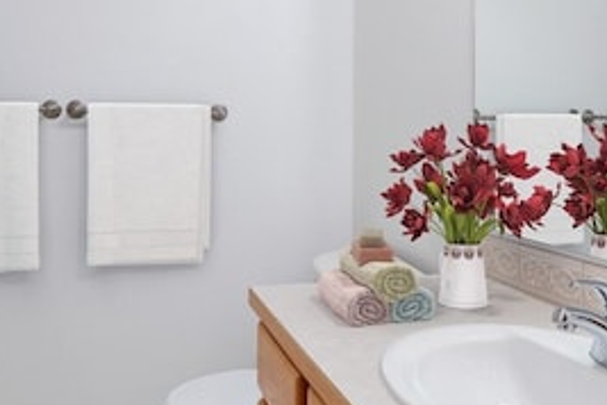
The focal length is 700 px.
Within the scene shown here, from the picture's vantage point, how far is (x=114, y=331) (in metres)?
2.32

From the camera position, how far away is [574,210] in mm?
1354

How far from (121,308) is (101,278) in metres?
0.12

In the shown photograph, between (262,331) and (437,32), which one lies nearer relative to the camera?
(262,331)

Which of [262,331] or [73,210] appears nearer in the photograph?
[262,331]

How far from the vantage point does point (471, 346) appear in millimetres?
1208

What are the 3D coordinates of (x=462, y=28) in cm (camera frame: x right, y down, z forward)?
(41, -45, 173)

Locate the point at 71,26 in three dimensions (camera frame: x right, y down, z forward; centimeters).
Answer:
(-72, -55, 216)

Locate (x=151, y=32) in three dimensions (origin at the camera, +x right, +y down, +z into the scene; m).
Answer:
(-0.49, -0.55, 2.23)

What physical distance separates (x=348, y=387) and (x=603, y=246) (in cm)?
60

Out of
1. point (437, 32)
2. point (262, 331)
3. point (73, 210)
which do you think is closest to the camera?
point (262, 331)

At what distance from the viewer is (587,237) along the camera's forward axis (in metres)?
1.34

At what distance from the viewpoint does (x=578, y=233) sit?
1368 millimetres

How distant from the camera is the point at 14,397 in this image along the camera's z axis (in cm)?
225

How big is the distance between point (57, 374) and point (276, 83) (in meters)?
1.16

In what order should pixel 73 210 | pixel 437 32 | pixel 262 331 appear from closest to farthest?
pixel 262 331, pixel 437 32, pixel 73 210

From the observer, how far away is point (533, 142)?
4.94 feet

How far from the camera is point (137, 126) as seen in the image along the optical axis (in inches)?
86.0

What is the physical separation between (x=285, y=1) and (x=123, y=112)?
665mm

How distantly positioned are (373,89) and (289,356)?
3.90 feet

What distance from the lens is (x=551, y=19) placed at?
146cm

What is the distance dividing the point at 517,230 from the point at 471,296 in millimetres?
164
